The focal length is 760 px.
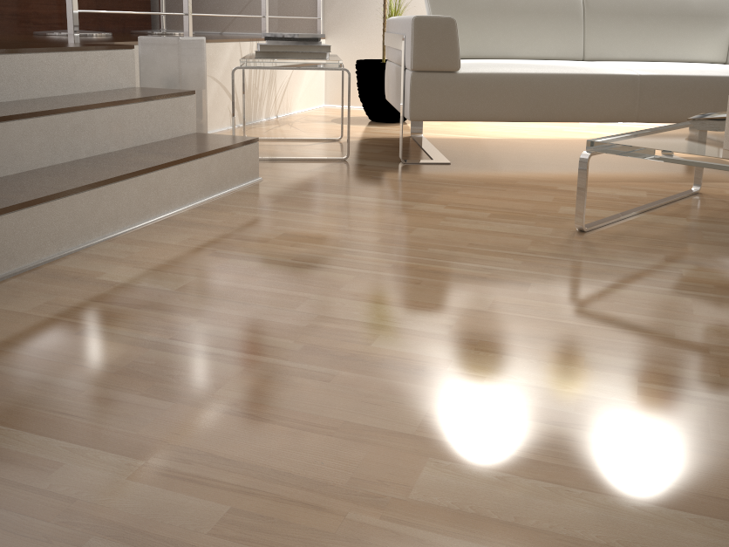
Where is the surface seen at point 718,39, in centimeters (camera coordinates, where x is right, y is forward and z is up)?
(164, 340, 107)

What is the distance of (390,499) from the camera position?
3.08 ft

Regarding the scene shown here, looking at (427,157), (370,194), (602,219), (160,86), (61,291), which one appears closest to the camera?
(61,291)

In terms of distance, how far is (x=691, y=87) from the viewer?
2.84 meters

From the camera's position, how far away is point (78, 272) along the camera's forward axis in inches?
66.5

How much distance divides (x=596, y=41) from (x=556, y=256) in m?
1.90

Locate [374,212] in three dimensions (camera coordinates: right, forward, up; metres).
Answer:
(0.03, 2.24, 0.18)

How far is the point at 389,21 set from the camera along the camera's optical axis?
3.39 metres

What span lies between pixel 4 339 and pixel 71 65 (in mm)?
1351

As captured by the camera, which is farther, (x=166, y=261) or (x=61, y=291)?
(x=166, y=261)

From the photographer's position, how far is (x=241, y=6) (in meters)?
4.94

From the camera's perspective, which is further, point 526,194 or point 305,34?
point 305,34

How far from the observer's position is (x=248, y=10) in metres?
4.93

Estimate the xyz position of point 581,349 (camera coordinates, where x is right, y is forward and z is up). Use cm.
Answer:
(38, 135, -13)

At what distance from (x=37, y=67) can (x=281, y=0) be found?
2838 millimetres

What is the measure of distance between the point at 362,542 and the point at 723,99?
2611 mm

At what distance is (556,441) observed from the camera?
3.50ft

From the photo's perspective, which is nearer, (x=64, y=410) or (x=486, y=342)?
(x=64, y=410)

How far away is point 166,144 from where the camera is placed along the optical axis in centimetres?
243

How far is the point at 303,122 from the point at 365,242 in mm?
2343

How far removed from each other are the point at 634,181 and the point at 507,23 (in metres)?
1.02

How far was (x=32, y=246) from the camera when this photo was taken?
1.71 meters

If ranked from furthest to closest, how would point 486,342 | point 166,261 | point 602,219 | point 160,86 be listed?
point 160,86, point 602,219, point 166,261, point 486,342
